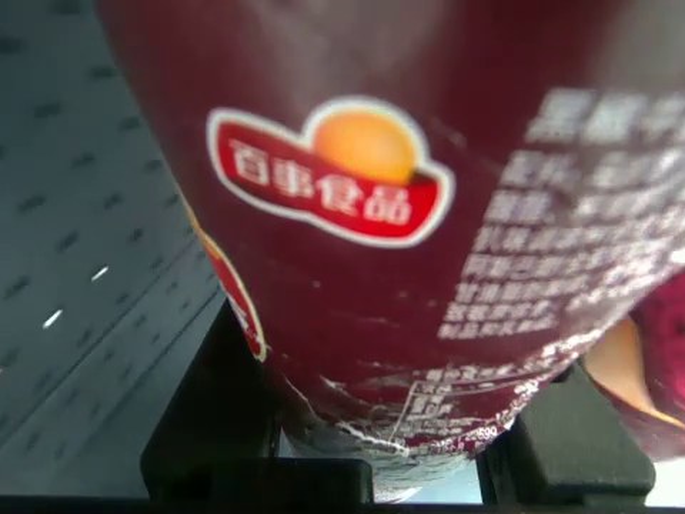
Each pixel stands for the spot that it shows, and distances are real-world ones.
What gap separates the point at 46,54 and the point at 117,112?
34mm

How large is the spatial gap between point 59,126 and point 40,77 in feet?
0.058

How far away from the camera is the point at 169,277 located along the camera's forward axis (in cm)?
25.3

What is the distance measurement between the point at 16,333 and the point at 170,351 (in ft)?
0.354

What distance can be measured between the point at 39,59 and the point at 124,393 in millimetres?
186

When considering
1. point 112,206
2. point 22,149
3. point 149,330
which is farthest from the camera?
point 149,330

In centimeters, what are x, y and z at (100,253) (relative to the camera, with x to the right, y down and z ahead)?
(-10.7, -0.2, 20.3)

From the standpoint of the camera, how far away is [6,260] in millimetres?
166

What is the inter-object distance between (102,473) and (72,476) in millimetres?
22

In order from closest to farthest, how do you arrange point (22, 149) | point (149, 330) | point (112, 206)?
point (22, 149), point (112, 206), point (149, 330)

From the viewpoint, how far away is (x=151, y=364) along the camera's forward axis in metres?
0.276

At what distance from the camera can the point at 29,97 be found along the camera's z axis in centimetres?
14.9

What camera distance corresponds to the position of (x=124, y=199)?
202 millimetres

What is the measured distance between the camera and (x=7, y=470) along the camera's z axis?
21.1cm

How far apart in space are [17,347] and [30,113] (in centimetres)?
9.7

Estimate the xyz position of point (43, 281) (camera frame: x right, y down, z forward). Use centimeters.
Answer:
(-12.1, 1.0, 18.4)

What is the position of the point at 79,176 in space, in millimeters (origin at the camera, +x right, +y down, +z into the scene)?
(-102, -31, 178)

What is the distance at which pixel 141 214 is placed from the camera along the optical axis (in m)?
0.215

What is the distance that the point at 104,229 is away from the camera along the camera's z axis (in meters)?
0.200

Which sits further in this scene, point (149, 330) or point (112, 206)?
point (149, 330)

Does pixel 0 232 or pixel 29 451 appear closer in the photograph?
pixel 0 232

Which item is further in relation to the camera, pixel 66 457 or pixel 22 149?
pixel 66 457

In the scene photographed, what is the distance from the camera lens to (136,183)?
0.669ft
